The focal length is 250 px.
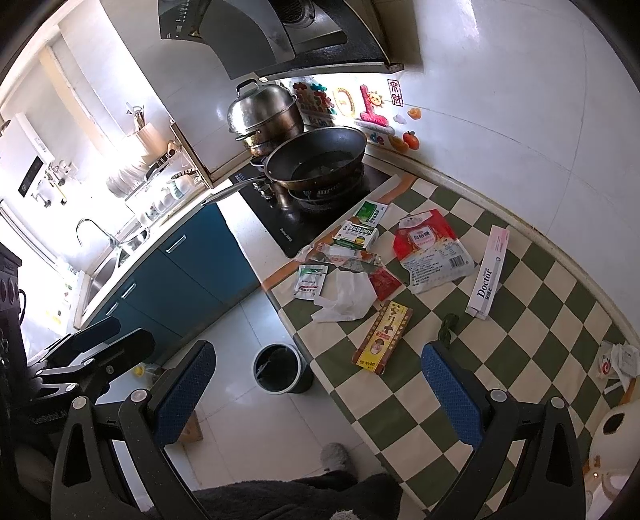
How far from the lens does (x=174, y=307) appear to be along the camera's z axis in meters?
1.301

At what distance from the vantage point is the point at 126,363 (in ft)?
0.342

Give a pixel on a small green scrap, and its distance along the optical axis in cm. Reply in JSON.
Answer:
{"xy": [447, 327], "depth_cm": 40.3}

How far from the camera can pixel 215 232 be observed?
1.201m

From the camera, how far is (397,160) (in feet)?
2.292

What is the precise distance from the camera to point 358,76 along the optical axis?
557mm

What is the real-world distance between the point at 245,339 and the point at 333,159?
1.159 meters

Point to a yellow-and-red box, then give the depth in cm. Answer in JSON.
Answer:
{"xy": [383, 338], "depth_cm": 43.6}

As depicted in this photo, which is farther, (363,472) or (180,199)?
(180,199)

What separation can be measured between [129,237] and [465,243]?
1.652 metres

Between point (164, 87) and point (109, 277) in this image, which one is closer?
point (164, 87)

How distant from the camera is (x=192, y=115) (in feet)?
2.729

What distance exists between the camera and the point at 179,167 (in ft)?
3.629

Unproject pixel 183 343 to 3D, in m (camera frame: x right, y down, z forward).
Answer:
(-0.966, 0.518, 1.506)

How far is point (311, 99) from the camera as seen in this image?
84.9 centimetres

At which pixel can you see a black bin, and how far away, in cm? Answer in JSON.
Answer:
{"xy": [277, 367], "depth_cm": 112.4}

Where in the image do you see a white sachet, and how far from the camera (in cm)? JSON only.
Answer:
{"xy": [310, 282], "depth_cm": 58.1}

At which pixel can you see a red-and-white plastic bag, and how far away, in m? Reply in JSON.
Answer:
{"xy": [430, 249], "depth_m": 0.516}

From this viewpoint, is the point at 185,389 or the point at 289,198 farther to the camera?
the point at 289,198

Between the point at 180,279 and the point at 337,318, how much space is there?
109.1 centimetres

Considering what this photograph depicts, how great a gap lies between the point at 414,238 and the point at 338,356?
1.053 ft

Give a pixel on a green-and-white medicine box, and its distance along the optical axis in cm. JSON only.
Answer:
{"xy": [355, 236], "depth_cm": 59.7}

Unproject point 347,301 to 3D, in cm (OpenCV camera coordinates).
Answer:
(5.4, 6.1, 48.3)
